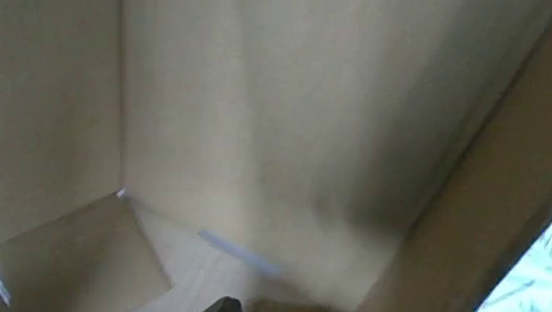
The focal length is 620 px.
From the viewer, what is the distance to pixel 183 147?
0.630 feet

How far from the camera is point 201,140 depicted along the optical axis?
18.8cm

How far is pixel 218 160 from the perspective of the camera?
0.620 feet

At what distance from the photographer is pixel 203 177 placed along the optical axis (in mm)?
195

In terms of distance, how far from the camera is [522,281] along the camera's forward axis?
7.44 inches

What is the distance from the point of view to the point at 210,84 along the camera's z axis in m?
0.176
